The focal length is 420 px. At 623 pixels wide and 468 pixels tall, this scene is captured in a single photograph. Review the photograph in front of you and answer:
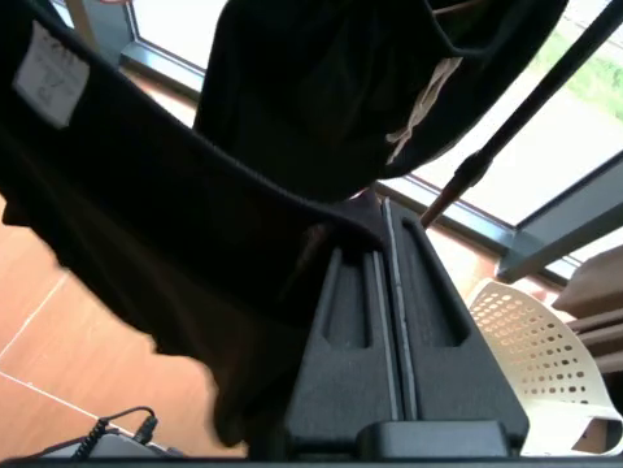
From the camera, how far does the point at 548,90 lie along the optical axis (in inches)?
14.86

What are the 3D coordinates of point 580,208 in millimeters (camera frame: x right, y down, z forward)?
(675, -64, 996)

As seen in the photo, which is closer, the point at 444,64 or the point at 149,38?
the point at 444,64

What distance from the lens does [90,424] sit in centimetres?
99.0

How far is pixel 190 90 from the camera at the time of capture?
1321 mm

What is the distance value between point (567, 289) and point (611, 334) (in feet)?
0.64

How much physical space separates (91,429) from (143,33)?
1.12 metres

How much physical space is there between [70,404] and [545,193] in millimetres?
1352

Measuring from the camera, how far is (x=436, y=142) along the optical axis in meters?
0.54

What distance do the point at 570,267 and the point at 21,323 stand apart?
149.0 centimetres

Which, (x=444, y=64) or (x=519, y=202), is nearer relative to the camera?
(x=444, y=64)

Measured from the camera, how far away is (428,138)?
1.734 ft

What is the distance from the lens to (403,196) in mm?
1299

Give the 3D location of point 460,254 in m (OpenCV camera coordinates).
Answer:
(0.472, 0.063, 1.297)

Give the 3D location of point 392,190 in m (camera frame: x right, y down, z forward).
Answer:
(0.257, -0.137, 1.305)

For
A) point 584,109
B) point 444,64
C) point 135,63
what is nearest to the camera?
point 444,64

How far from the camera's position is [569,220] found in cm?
102.3

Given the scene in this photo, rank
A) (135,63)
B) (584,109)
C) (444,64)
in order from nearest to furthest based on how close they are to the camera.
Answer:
(444,64) → (584,109) → (135,63)

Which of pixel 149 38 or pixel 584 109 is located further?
pixel 149 38

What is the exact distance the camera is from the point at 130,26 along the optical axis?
1312 mm

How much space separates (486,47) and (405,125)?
10.7 centimetres

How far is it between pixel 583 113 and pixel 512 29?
0.74 metres

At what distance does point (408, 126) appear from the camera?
1.474 ft
